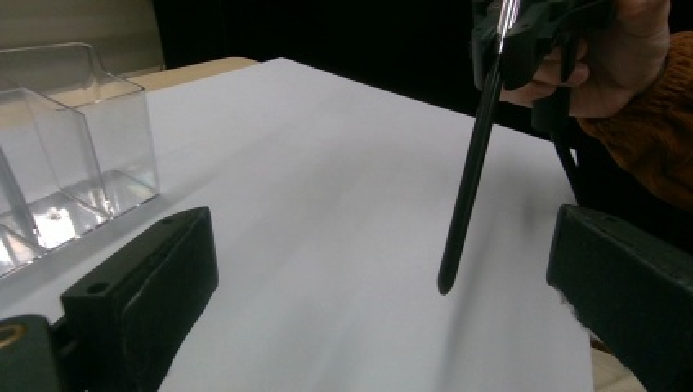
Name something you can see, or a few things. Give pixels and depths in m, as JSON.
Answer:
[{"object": "handle", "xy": [469, 178], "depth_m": 0.145}, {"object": "box", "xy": [77, 154], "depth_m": 0.205}]

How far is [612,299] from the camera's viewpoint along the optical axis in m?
0.069

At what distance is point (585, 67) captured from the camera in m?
0.215

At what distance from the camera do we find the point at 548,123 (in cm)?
24.8

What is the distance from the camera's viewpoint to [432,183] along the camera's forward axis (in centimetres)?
36.4

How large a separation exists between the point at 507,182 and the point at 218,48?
136.0cm

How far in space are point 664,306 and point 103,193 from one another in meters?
0.275

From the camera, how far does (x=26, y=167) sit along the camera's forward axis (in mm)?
185

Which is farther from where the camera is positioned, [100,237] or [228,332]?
[100,237]

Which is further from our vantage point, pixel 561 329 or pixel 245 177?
pixel 245 177

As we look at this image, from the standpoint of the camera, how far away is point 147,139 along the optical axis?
0.246m

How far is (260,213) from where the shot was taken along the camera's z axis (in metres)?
0.281

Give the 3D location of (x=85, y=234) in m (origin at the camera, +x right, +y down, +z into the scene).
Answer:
(-0.172, 0.025, 0.231)

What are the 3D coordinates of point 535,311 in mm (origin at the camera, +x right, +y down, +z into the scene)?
(130, 79, 243)

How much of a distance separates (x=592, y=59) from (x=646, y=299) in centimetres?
21.6

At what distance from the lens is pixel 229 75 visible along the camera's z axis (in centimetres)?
51.0

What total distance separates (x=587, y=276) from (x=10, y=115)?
0.241 meters

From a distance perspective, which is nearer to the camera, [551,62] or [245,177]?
[551,62]
